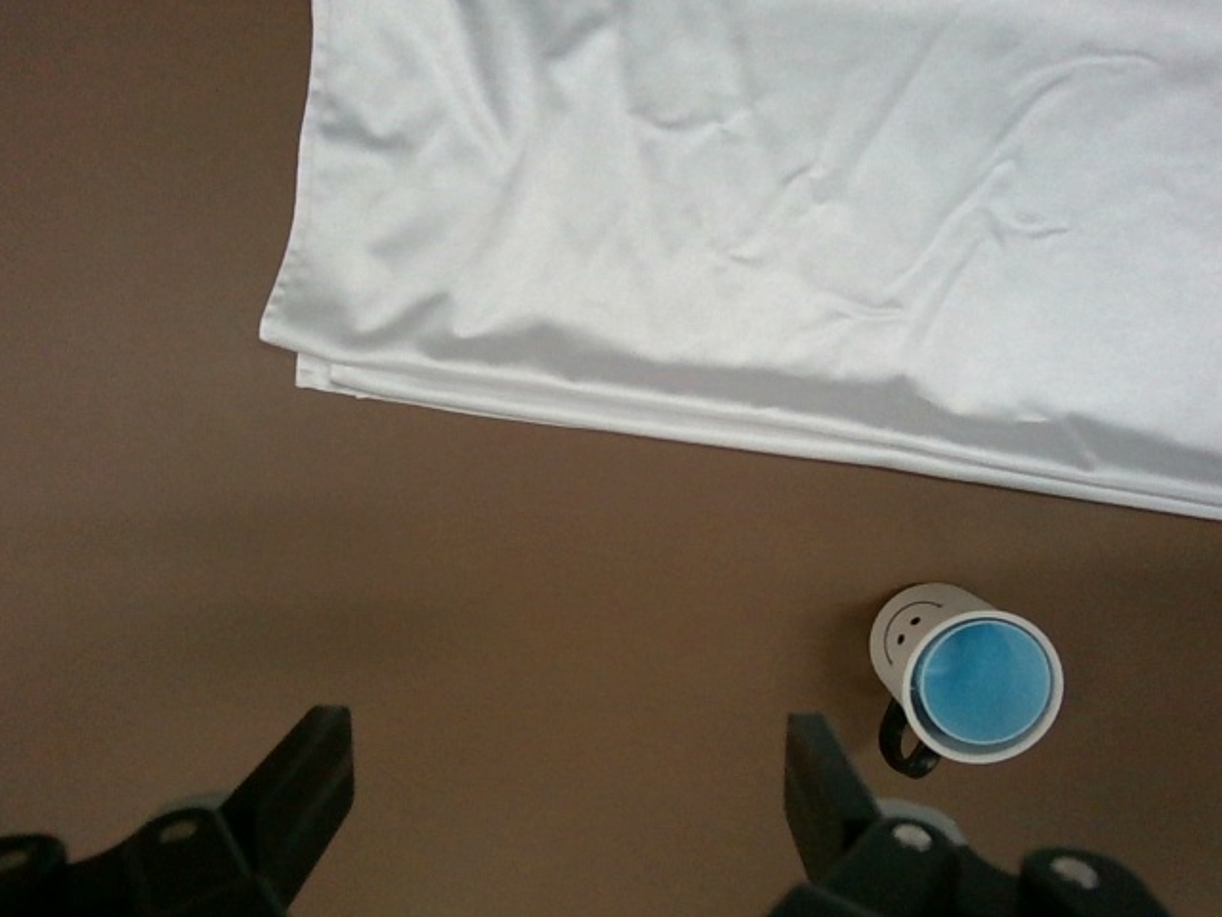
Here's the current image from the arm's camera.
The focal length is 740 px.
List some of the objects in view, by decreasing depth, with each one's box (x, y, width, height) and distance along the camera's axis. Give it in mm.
1. white cloth: [262, 0, 960, 518], 493 mm
2. white mug: [871, 583, 193, 195], 459 mm

